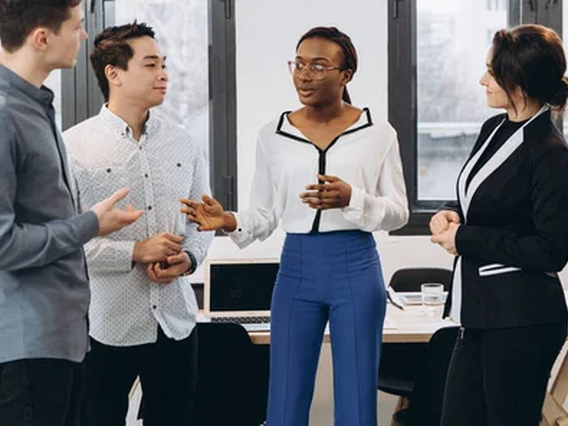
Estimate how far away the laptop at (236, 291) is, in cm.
352.7
